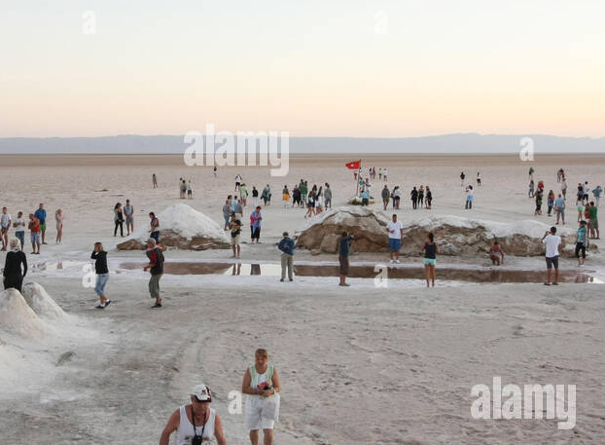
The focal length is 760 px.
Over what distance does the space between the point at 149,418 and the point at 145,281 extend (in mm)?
10833

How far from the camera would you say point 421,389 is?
12455mm

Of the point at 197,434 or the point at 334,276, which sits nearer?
the point at 197,434

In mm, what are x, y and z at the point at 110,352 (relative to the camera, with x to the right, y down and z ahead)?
(-3597, 2416, 14042)

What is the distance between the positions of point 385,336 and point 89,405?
6.60 m

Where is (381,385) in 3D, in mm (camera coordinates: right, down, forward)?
(1263, 2641, 12667)

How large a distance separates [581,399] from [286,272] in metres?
11.1

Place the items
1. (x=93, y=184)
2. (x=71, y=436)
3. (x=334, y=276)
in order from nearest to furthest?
(x=71, y=436)
(x=334, y=276)
(x=93, y=184)

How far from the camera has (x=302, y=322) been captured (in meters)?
16.7

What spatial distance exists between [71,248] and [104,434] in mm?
19189

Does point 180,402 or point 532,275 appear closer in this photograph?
point 180,402

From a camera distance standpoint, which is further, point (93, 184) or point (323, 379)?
point (93, 184)

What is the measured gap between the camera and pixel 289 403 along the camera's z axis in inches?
460

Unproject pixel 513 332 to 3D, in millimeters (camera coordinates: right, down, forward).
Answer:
(4294, 2254, 16218)

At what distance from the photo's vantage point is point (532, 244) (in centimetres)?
2704

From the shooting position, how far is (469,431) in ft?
35.2

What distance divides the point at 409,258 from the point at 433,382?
45.6 ft

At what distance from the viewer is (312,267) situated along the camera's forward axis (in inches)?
962

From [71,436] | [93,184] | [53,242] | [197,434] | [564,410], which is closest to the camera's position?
[197,434]

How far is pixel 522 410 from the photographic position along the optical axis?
1163 cm

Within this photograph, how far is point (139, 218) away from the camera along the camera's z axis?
1646 inches

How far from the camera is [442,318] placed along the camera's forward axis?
56.7 ft

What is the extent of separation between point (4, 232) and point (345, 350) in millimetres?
14652
